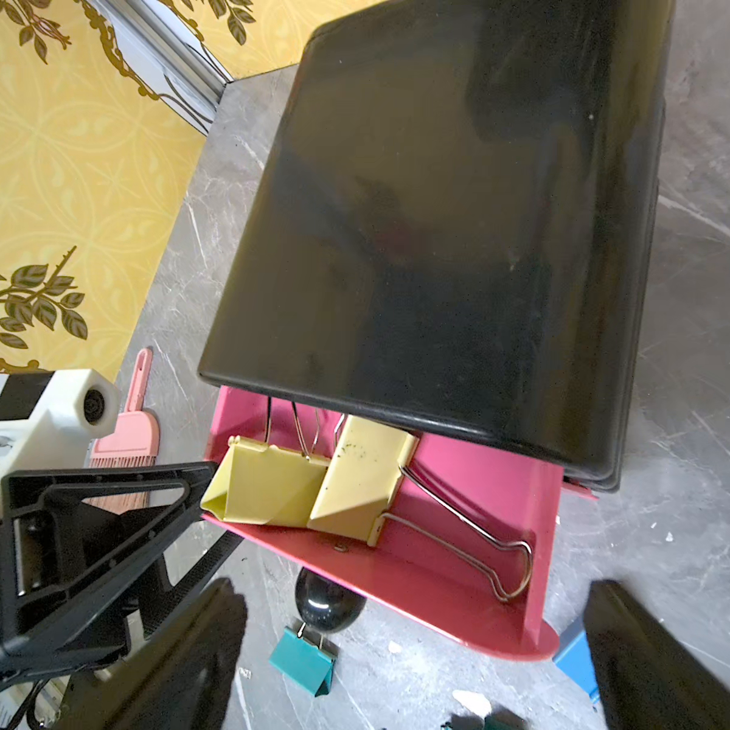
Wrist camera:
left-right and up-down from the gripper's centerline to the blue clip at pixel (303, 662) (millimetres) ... 81 left, 242 down
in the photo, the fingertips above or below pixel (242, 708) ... above
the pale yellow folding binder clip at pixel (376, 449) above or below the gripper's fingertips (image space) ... above
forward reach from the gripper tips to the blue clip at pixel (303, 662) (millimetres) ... 124
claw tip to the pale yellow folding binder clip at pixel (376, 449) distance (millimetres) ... 92
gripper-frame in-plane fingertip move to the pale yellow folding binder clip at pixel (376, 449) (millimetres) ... 15 left, 26 down
